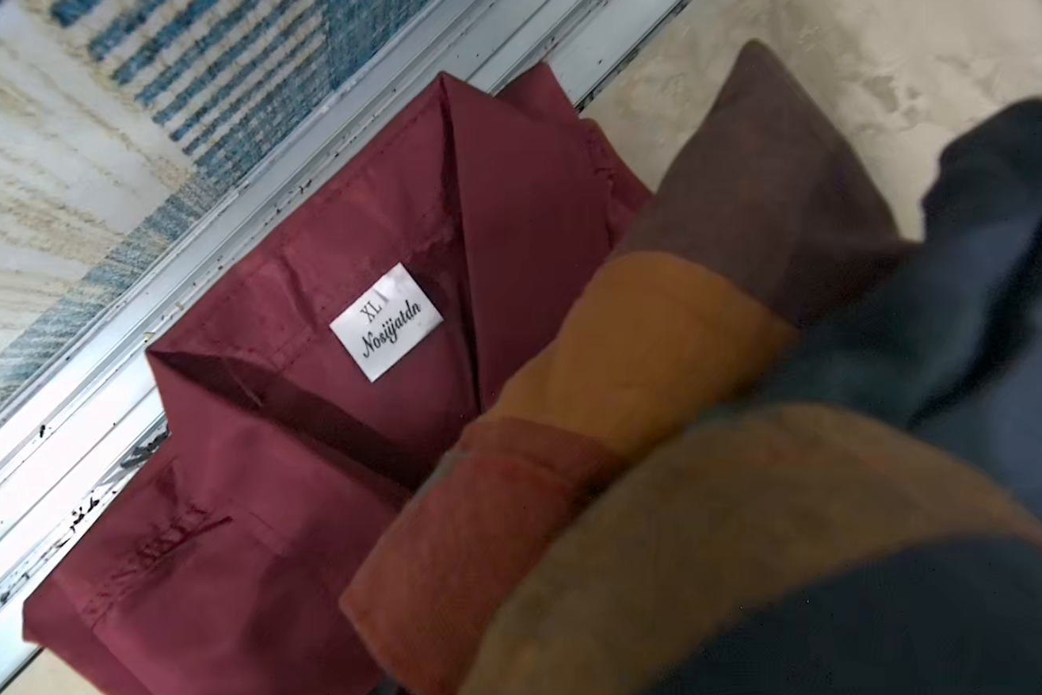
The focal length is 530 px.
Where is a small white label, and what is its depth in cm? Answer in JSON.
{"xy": [391, 318], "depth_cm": 17.8}
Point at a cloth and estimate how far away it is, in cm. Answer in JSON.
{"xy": [185, 605], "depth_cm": 18.4}
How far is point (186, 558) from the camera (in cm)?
18.5
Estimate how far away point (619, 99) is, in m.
0.22
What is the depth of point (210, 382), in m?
0.17
